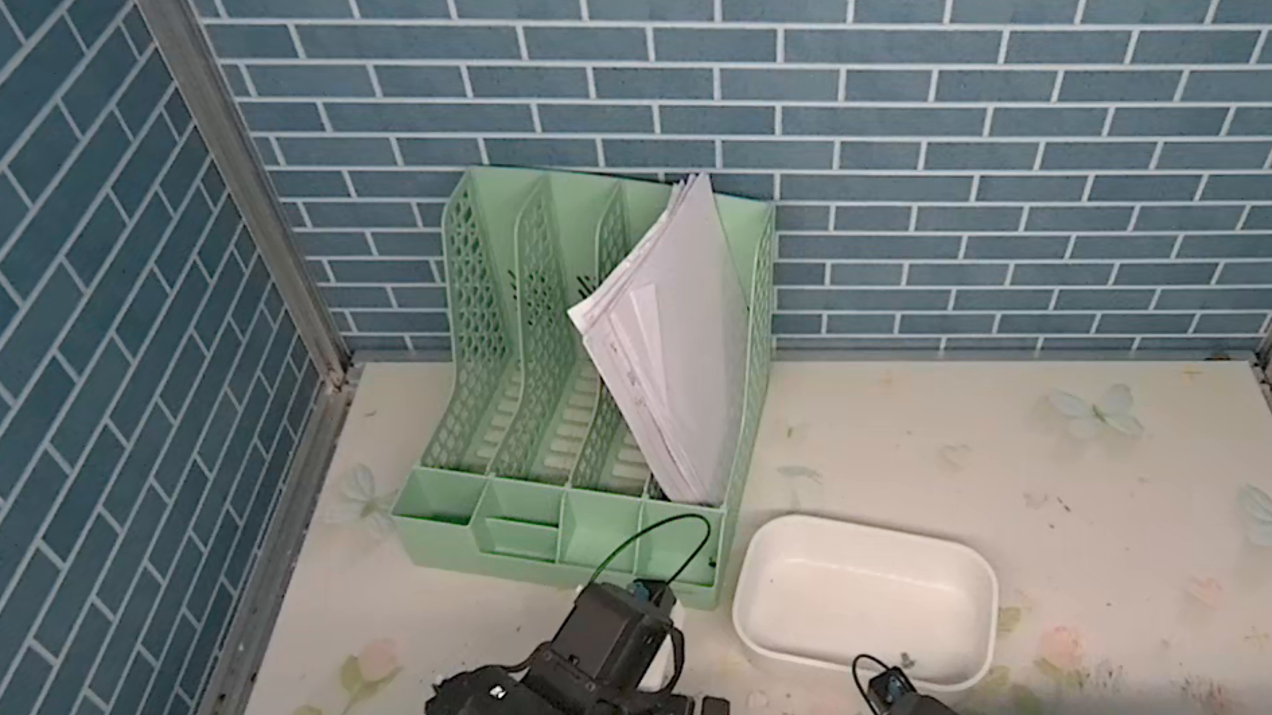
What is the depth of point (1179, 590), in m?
1.028
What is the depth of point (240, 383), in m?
1.057
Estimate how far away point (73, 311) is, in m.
0.803
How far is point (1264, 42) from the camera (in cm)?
95.6
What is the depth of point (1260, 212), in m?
1.109
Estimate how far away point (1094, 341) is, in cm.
126.7
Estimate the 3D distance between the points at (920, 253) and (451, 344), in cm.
53.4
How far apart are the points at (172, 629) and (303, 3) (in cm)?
59.9
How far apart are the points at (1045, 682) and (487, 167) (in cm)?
77.5
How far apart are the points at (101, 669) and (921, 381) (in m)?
0.881
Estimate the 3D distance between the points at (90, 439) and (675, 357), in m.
0.495
